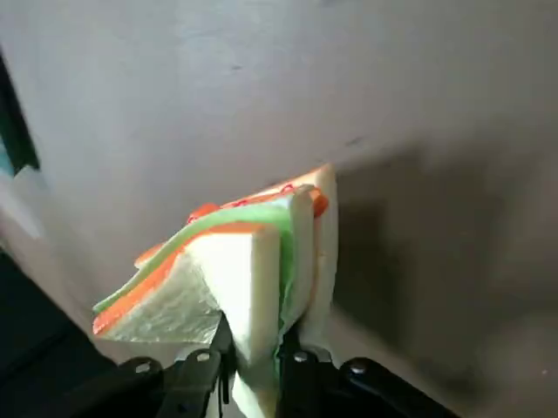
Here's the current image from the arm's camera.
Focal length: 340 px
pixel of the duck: not in the image
further back: the spot at (277, 34) or the spot at (475, 95): the spot at (277, 34)
range to the pale triangular sandwich seen at (236, 262): 10.8 cm
